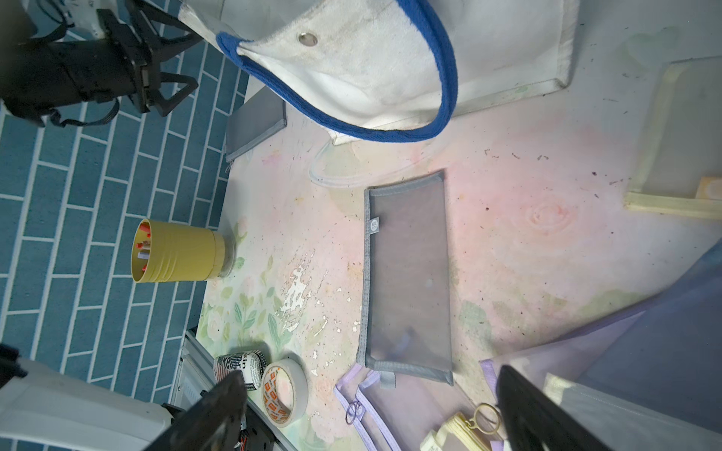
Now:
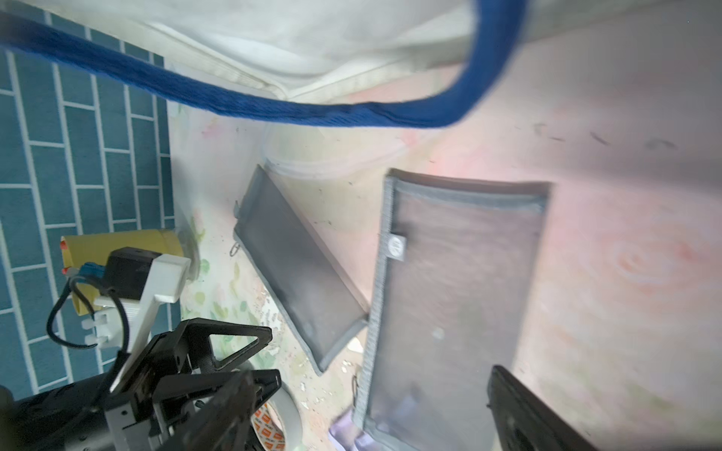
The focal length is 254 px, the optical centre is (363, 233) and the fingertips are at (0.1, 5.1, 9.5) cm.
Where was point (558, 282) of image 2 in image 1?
[501, 236]
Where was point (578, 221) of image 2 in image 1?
[508, 199]
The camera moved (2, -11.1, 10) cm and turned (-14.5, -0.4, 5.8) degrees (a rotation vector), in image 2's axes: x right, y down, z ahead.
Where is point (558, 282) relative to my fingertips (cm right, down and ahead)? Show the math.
In image 1: (501, 236)
Lens distortion: small
With the camera's turn undone = (501, 236) rotated by (14.5, 0.4, -5.8) degrees = (505, 156)
Shift in y = 156 - 282 = -126 px
Pixels from centre = 156 - 233 = -77 px
Depth = (focal length × move down - pixels from centre × move ahead) / shift = (254 × (-11.1) - (-77) × 10) / (-126) = (-2819.4 - (-770)) / (-126) = -2049.4 / (-126) = 16.3 cm
Right of the camera = (x - centre x) × depth / focal length = (558 - 363) × 16.3 / 254 = 12.5 cm
Down from the camera = (y - centre y) × depth / focal length = (282 - 233) × 16.3 / 254 = 3.1 cm
Offset = (right, down, depth) - fingertips = (12.5, 3.1, 16.3) - (0.1, 5.1, 9.5) = (12.4, -2.0, 6.8) cm
Between the fingers? no
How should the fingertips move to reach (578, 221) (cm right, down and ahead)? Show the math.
In image 1: (508, 199)
Lens distortion: small
With the camera's turn undone = (508, 199) rotated by (14.5, 0.4, -5.8) degrees = (514, 113)
Shift in y = 113 - 221 = -108 px
Pixels from centre = 113 - 233 = -120 px
Depth = (focal length × move down - pixels from centre × move ahead) / shift = (254 × (-11.1) - (-120) × 10) / (-108) = (-2819.4 - (-1200)) / (-108) = -1619.4 / (-108) = 15.0 cm
Right of the camera = (x - centre x) × depth / focal length = (578 - 363) × 15.0 / 254 = 12.7 cm
Down from the camera = (y - centre y) × depth / focal length = (221 - 233) × 15.0 / 254 = -0.7 cm
Offset = (right, down, depth) - fingertips = (12.7, -0.7, 15.0) - (0.1, 5.1, 9.5) = (12.6, -5.8, 5.5) cm
Between the fingers? no
